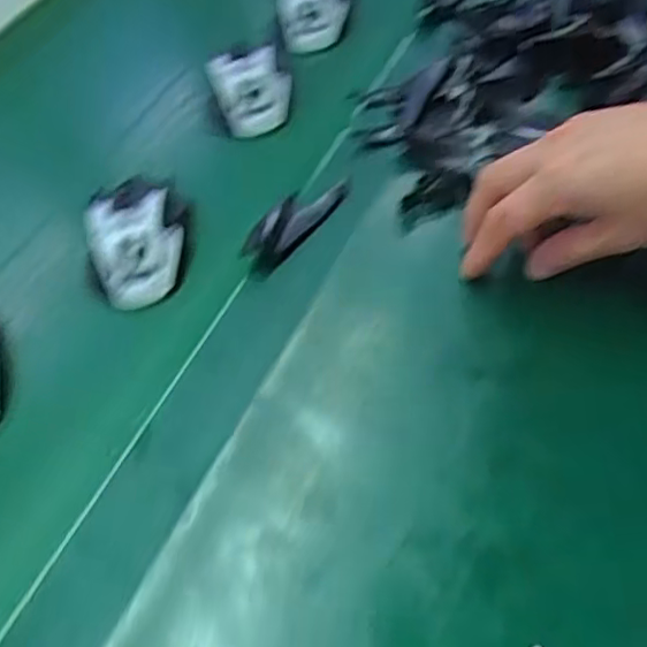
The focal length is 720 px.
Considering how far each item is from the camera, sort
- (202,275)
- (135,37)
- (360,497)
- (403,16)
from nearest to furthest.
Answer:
(360,497)
(202,275)
(403,16)
(135,37)

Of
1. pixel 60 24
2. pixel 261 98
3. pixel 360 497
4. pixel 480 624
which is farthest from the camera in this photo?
pixel 60 24

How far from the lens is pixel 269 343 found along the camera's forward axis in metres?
0.452

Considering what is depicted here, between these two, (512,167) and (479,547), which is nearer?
(479,547)

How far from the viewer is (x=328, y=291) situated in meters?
0.477

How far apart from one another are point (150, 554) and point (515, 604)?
18.9 centimetres

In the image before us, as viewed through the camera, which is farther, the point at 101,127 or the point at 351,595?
the point at 101,127

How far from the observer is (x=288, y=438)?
0.416 metres

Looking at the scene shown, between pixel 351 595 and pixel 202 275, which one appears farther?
pixel 202 275

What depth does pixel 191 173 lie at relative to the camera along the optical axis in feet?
2.127

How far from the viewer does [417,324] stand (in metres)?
0.466

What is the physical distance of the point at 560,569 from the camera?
0.372 meters

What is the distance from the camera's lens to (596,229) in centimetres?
41.6

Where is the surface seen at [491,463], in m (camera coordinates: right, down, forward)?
(0.093, 0.077, 0.402)

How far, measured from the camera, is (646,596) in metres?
0.359

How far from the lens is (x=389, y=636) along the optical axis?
13.87 inches

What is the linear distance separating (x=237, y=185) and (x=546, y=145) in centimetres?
31.3

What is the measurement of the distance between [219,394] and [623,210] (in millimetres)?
249

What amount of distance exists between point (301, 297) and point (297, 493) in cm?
13.4

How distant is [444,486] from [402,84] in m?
0.331

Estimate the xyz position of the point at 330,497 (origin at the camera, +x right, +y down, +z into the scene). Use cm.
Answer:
(0.4, 9.6, 39.5)

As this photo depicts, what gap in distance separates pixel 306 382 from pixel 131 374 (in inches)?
5.05

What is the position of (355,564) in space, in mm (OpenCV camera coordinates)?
(16, 125, 374)
